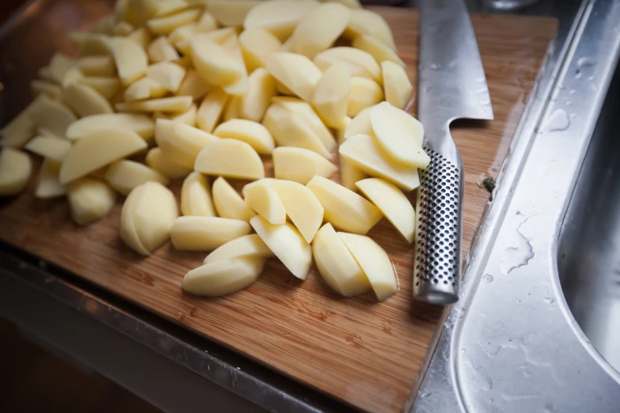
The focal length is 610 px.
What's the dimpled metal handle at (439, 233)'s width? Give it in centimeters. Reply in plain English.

Approximately 2.6 centimetres.

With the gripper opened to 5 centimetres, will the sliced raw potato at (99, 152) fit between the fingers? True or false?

True.

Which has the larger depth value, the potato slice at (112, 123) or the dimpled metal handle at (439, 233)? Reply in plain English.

My answer is the potato slice.

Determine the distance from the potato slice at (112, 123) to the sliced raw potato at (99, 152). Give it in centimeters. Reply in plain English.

It's about 3.5 centimetres.

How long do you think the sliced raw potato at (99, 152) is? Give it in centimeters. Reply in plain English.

It measures roughly 6.3 centimetres.

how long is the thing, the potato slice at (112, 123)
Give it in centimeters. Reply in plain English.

Best guess, 6.8 centimetres.

